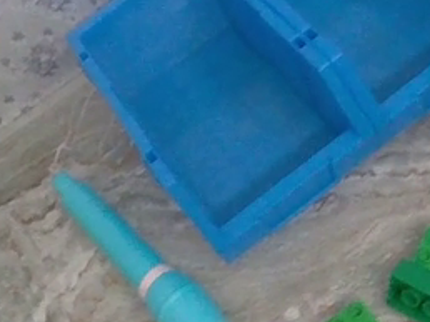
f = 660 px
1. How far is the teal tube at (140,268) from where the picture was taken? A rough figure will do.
0.55 metres
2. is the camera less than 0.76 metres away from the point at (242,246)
yes
